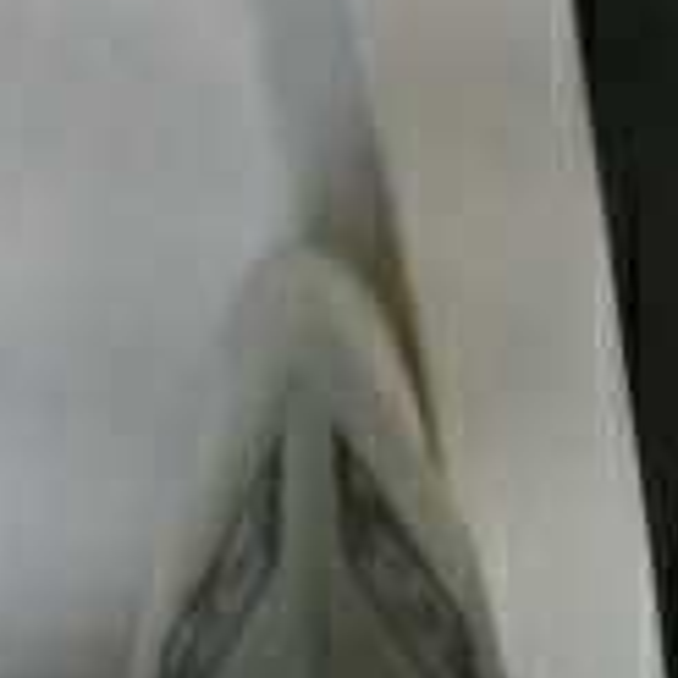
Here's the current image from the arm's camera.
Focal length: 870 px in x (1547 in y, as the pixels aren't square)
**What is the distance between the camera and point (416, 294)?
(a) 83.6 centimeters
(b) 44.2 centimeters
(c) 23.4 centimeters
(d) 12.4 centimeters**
d

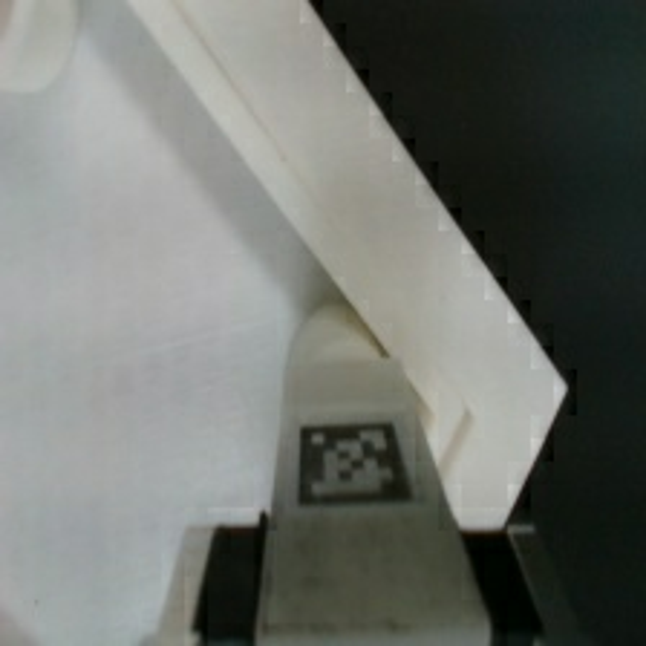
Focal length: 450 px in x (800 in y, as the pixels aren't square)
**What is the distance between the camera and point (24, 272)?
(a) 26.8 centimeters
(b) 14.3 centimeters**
b

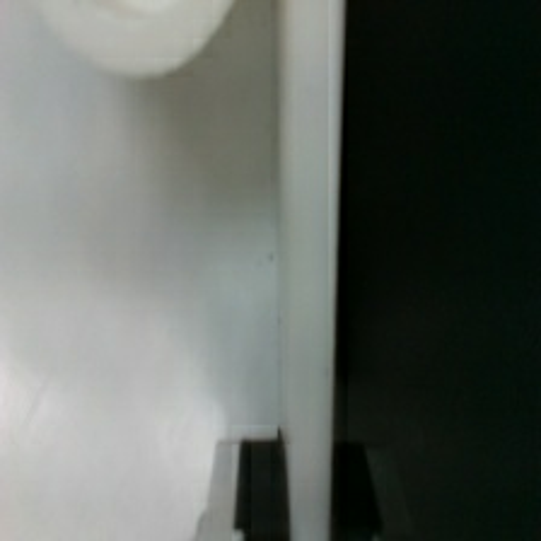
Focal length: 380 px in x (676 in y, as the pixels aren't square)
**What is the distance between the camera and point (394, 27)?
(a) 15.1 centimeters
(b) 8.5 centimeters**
b

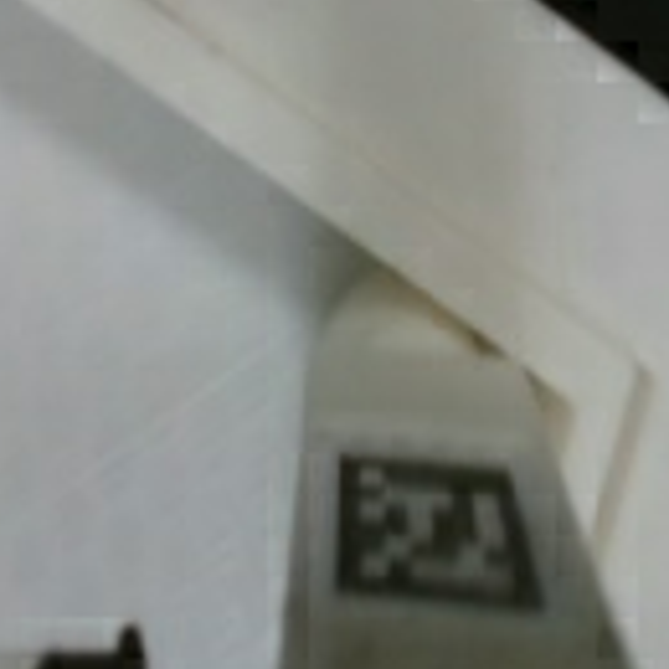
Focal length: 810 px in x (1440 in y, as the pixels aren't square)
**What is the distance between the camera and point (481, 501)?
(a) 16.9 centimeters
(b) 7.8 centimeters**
b

